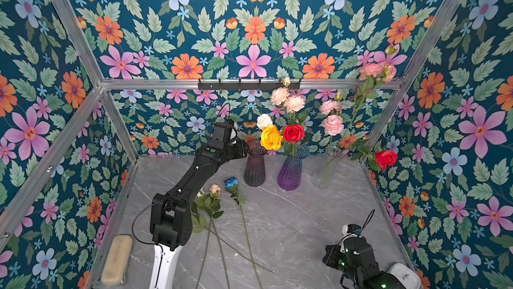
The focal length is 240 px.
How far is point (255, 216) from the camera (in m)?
1.009
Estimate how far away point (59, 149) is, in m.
0.712
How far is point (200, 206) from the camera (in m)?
1.015
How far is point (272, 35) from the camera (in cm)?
81.9
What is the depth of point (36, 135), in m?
0.677
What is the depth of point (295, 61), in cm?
89.0
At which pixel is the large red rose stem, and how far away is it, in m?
(294, 133), 0.694 m
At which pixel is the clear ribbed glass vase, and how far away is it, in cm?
(328, 169), 102.7 cm
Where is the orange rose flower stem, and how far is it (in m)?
(271, 138), 0.700 m
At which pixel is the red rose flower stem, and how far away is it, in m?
(379, 161), 0.715 m
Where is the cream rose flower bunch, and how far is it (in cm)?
(282, 96), 88.0 cm
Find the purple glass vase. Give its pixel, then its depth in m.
(290, 175), 1.020 m
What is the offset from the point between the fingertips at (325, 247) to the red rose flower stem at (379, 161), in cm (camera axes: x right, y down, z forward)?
12.0, -28.9, -11.1
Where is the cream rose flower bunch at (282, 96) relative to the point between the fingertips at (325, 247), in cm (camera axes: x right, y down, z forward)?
-13.7, -53.7, 5.4
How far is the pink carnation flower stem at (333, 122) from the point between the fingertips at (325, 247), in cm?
44.6
